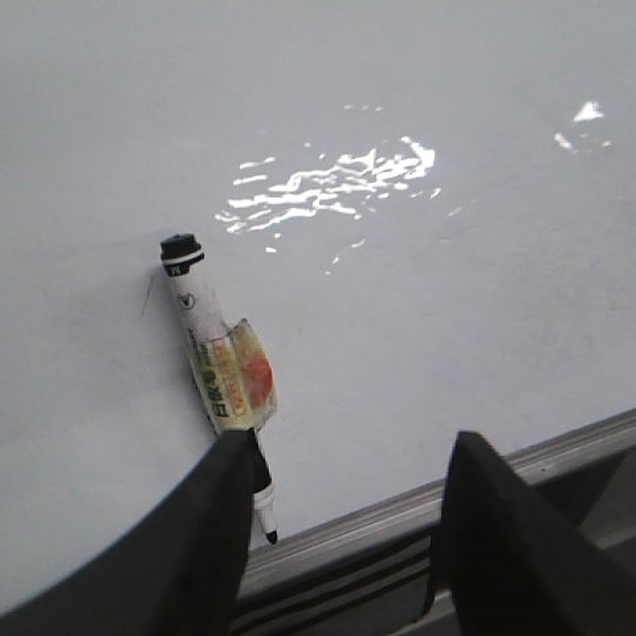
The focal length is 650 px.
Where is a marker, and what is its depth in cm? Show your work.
Location: (232, 371)
Endpoints: (184, 234), (273, 491)
Size in pixels = √((273 − 184)² + (491 − 234)²) = 272 px
Actual size ≈ 11.1 cm
Depth = focal length × actual size / size in pixels = 650 × 11.1 / 272 = 26.5 cm
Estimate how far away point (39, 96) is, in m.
0.238
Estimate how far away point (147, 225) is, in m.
0.256
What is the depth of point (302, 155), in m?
0.266
